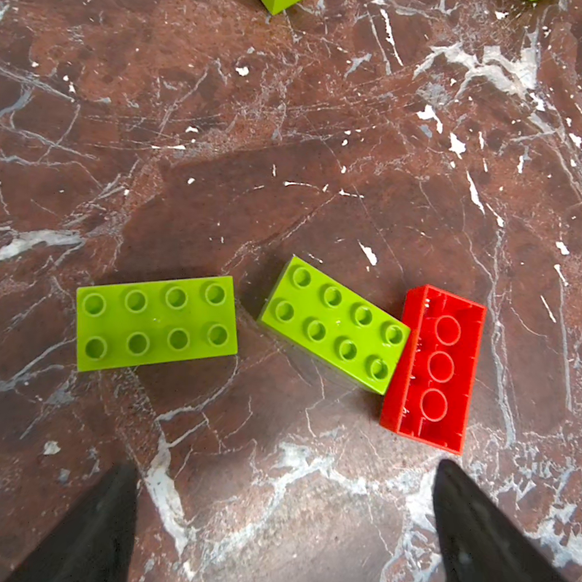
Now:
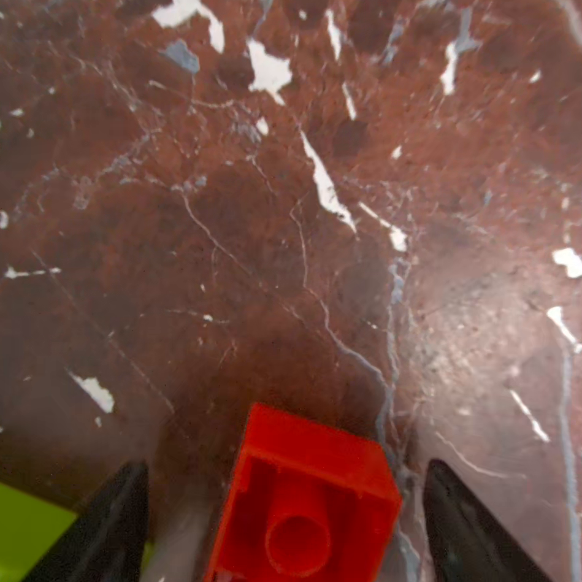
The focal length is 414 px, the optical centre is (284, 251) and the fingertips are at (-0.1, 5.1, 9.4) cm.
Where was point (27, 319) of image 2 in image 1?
[345, 214]
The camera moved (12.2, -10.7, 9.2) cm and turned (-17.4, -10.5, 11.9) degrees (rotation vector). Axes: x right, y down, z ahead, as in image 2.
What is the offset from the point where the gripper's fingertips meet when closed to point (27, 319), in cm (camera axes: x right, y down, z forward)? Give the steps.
In image 1: (345, 214)
Lens distortion: small
Corrected for the turn = (345, 214) rotated by (17.4, 10.5, -11.9) degrees = (410, 53)
Disparity in x = 410 - 27 = 383 px
Pixels from centre = 410 - 284 = 126 px
Depth = (focal length · move right - pixels from centre · move ahead) / disparity = (414 · 12.2 - 126 · 9.2) / 383 = (5050.8 - 1159.2) / 383 = 3891.6 / 383 = 10.2 cm
Right of the camera = (x - centre x) · depth / focal length = (27 - 284) · 10.2 / 414 = -6.3 cm
Down from the camera = (y - centre y) · depth / focal length = (319 - 251) · 10.2 / 414 = 1.7 cm
From the fingertips = (right, down, depth) - fingertips = (-6.3, 1.7, 10.2) - (-0.1, 5.1, 9.4) = (-6.2, -3.4, 0.8) cm
Is that point where the fingertips would close? no
